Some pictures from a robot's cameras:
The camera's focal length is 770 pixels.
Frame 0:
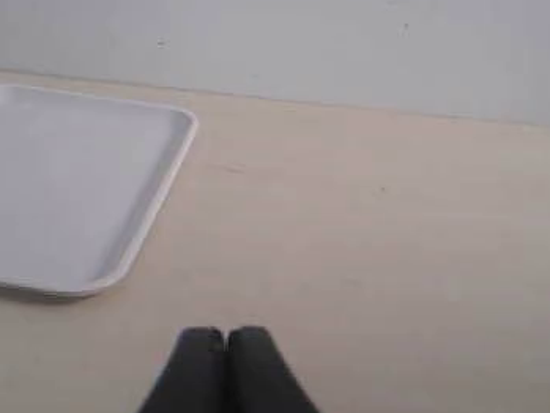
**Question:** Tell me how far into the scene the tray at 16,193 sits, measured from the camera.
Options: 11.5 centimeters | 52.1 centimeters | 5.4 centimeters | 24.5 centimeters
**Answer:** 52.1 centimeters

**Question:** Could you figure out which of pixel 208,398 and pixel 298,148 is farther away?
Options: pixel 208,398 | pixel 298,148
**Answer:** pixel 298,148

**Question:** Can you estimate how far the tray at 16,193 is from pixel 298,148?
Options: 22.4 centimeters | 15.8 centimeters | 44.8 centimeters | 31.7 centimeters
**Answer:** 22.4 centimeters

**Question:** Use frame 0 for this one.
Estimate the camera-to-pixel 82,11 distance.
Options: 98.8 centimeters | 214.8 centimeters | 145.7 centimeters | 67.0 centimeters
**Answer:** 67.0 centimeters

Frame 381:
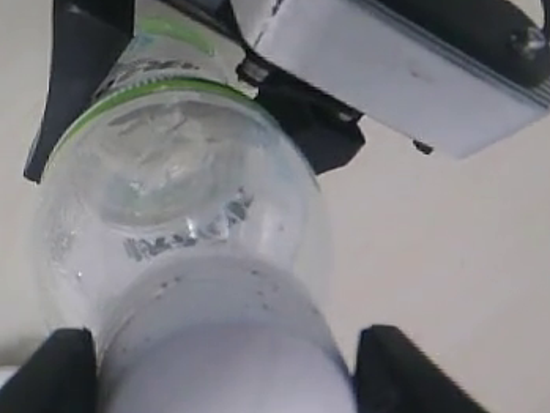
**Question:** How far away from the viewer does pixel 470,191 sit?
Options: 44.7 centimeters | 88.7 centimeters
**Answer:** 44.7 centimeters

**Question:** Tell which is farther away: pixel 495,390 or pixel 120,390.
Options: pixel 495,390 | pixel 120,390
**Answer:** pixel 495,390

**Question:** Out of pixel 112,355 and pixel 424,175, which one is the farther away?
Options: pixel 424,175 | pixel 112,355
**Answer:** pixel 424,175

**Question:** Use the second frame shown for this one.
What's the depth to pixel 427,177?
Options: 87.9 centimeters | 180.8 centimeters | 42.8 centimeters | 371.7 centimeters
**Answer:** 42.8 centimeters

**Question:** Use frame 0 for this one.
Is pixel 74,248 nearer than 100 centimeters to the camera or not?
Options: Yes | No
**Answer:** Yes

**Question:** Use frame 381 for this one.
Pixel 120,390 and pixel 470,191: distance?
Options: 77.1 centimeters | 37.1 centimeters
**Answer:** 37.1 centimeters

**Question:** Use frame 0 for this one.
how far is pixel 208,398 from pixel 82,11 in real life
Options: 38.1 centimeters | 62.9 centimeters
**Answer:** 62.9 centimeters

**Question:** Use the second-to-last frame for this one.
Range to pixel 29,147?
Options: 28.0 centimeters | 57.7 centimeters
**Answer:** 57.7 centimeters

